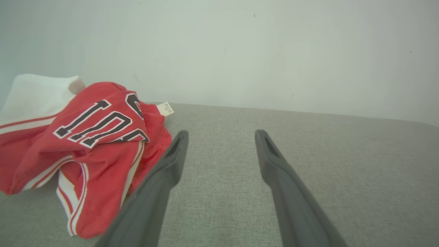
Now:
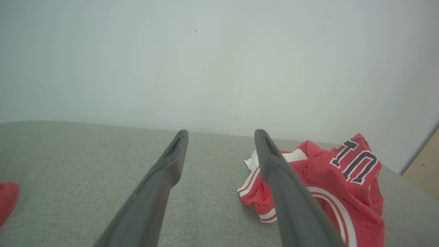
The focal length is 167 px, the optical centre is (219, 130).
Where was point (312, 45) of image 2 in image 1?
[381, 10]
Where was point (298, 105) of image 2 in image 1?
[364, 78]
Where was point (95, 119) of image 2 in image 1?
[172, 101]
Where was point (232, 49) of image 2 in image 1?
[291, 25]
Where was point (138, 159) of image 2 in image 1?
[218, 123]
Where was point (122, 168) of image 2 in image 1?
[209, 128]
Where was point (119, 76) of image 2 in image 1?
[191, 62]
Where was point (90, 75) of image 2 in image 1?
[169, 64]
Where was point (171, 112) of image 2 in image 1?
[233, 91]
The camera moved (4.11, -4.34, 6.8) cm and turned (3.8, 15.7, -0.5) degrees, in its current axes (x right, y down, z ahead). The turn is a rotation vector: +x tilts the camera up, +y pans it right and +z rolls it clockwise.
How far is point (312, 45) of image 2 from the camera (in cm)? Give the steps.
Match in image 1: (381, 10)
Lens distortion: too large to triangulate
Estimated depth ≈ 56.6 cm
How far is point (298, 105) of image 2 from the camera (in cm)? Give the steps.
Match in image 1: (364, 78)
Lens distortion: too large to triangulate
Estimated depth ≈ 65.7 cm
